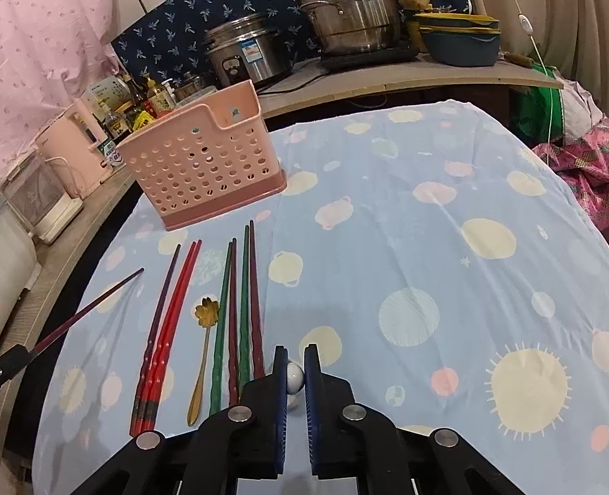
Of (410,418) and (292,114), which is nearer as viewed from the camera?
(410,418)

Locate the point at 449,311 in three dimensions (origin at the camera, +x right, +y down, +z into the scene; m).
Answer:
(0.108, 0.045, 0.198)

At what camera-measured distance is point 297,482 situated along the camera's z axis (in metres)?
0.143

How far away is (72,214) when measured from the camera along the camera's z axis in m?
0.536

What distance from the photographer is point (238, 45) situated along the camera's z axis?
743 millimetres

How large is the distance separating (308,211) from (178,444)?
287 millimetres

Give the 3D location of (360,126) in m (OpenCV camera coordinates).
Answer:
(0.094, -0.204, 0.462)

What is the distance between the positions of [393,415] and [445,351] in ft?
0.187

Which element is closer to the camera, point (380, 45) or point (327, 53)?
point (380, 45)

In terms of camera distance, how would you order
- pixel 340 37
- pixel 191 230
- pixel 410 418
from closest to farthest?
1. pixel 410 418
2. pixel 191 230
3. pixel 340 37

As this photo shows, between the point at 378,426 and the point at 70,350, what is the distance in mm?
418

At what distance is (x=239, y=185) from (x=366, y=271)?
20.6cm

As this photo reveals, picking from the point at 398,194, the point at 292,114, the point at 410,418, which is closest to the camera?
the point at 410,418

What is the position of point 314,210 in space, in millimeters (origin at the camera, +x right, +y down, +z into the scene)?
(11, -41, 327)

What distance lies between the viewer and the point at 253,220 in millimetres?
347

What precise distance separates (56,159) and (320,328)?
29.50 inches

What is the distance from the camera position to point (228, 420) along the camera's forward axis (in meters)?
0.064

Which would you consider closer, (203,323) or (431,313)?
(431,313)

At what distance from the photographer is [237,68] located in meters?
0.789

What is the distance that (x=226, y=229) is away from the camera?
1.158 ft

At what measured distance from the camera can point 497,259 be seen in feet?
0.703

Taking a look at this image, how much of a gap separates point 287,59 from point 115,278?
87.0cm

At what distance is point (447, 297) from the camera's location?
0.677ft
